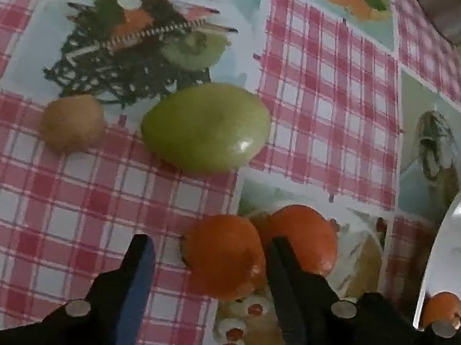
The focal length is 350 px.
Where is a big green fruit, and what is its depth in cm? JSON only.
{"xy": [207, 126], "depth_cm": 13.0}
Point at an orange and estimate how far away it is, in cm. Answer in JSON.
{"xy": [227, 258], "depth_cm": 12.6}
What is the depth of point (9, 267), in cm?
12.0
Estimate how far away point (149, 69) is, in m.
0.16
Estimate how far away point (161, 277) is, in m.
0.14
